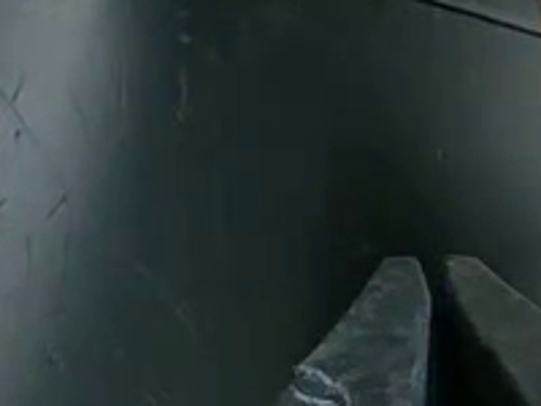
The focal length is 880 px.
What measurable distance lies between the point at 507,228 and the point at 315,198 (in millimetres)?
97

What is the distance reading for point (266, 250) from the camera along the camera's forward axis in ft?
1.23

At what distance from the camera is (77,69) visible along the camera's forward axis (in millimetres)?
401

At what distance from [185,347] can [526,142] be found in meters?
0.22

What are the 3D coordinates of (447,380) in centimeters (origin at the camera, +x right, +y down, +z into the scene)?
(1.9, 1.9, 9.3)

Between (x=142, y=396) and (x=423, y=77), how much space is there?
231mm

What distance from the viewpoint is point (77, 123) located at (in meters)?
0.38

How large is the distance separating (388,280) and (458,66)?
39.7 centimetres

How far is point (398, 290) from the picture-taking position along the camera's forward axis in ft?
0.31

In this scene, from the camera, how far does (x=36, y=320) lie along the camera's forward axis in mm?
329

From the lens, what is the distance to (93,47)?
1.348ft

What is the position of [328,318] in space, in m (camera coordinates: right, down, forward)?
(0.025, 0.046, 0.363)

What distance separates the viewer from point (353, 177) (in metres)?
0.41

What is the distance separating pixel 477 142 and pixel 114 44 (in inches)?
7.32

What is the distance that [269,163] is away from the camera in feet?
1.31

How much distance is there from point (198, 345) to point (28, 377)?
2.42 inches

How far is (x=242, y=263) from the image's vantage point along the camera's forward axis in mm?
367

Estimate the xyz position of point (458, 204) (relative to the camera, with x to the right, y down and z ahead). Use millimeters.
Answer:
(91, 0, 418)
